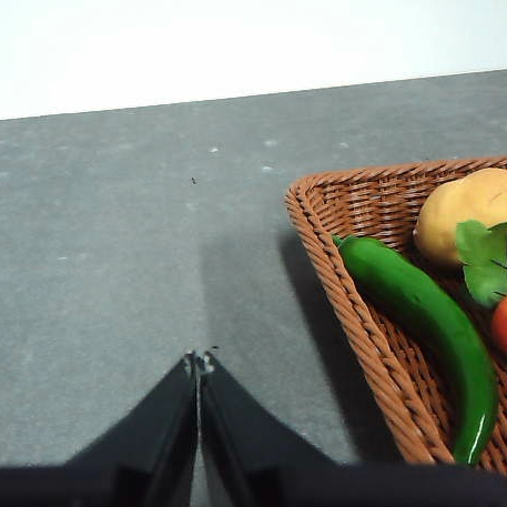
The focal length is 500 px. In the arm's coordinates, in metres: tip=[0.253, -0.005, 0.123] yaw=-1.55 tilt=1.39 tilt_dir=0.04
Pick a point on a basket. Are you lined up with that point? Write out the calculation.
Basket: pixel (356, 334)
Going straight down, the gripper lands: below the picture
Error right in the picture ~ 0.067 m
Error up in the picture ~ 0.077 m
Picture right, in the arm's axes = (cos(yaw), sin(yaw)) = (cos(-1.55), sin(-1.55)) = (0.021, -1.000)
Picture up, in the arm's axes = (-sin(yaw), cos(yaw)) = (1.000, 0.021)
Move = error right * picture right + error up * picture up = 0.067 * (0.021, -1.000) + 0.077 * (1.000, 0.021) = (0.078, -0.065) m
Goal = tip + move = (0.253, -0.005) + (0.078, -0.065) = (0.331, -0.070) m
Length of the move = sqrt(0.078**2 + (-0.065)**2) = 0.102 m
Lined up (within 0.02 m)? 0.102 >= 0.02, so no
